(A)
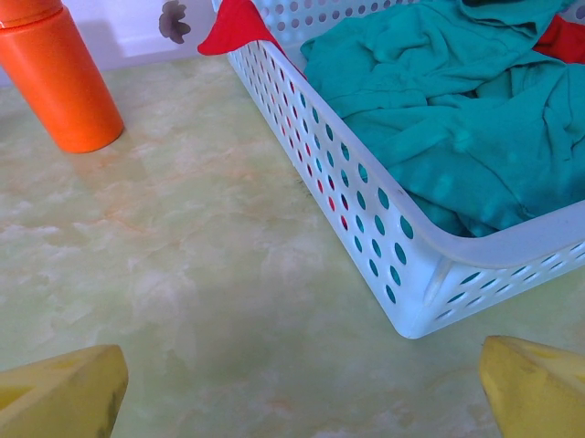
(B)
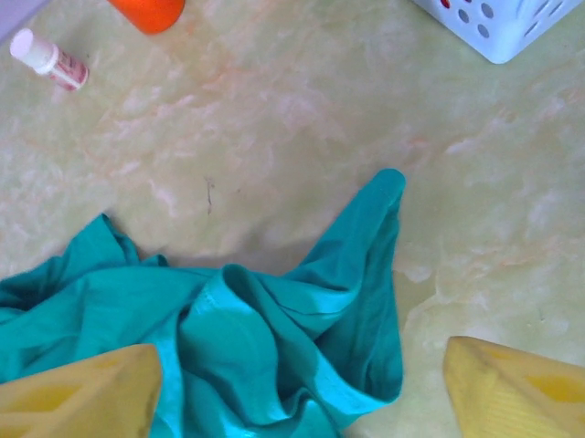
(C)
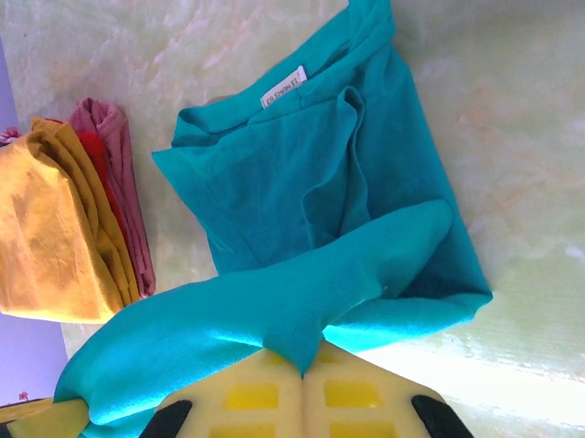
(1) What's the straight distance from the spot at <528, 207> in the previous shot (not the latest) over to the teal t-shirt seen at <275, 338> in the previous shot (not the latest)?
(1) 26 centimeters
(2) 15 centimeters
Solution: (2)
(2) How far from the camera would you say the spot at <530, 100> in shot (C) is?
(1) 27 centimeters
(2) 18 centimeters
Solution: (2)
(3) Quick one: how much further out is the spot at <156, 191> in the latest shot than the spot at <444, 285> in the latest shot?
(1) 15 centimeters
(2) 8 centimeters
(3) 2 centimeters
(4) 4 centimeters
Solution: (1)
